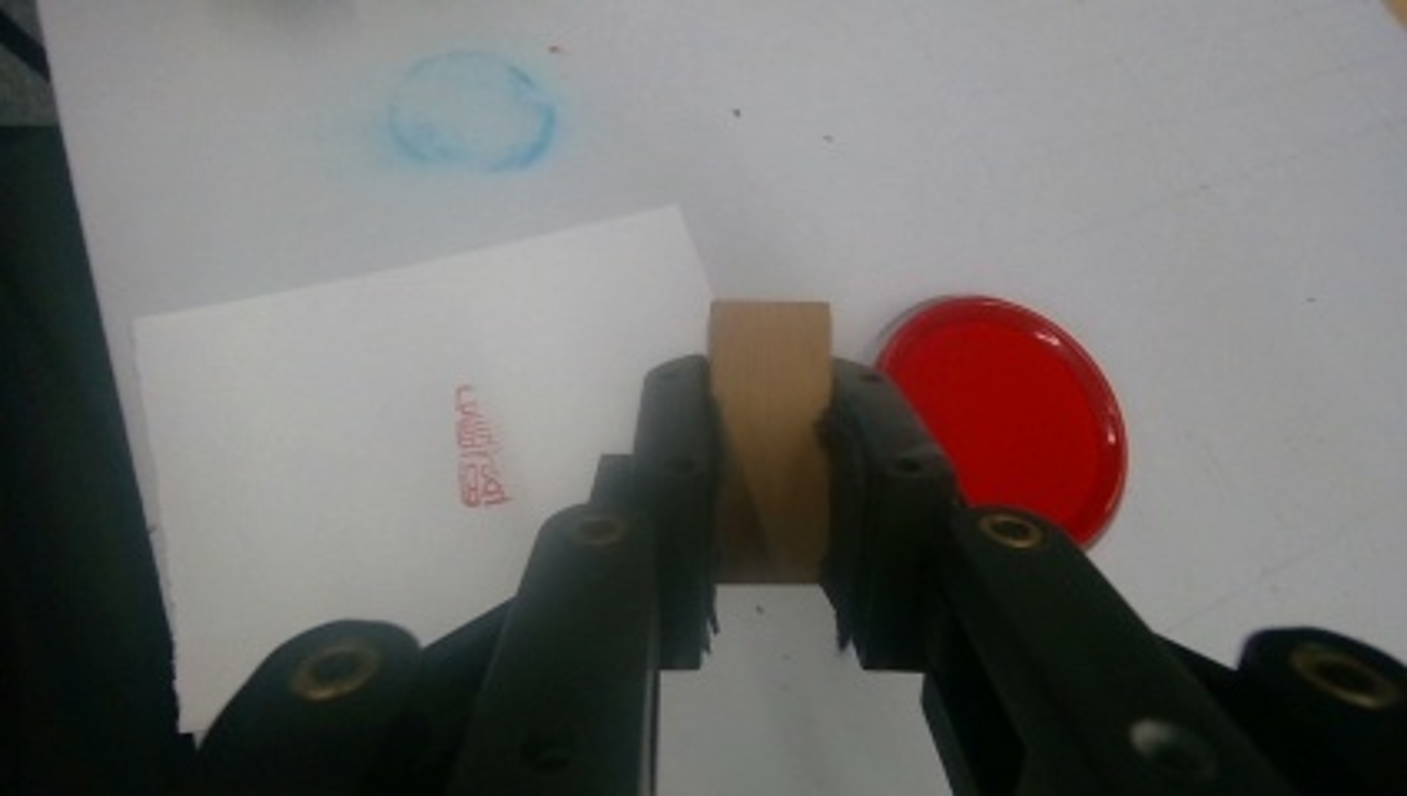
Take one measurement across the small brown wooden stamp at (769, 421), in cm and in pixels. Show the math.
True span: about 3.8 cm
Endpoints: (769, 303), (769, 582)
Apparent span = 582 - 303 = 279 px
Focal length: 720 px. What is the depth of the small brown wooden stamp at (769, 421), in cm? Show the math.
Depth = focal length * true span / apparent span = 720 * 3.8 / 279 = 9.8 cm
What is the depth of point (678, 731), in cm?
16.9
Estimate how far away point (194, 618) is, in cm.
16.1
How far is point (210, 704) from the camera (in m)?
0.156
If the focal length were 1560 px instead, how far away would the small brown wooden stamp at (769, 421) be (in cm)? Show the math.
Depth = focal length * true span / apparent span = 1560 * 3.8 / 279 = 21.2 cm
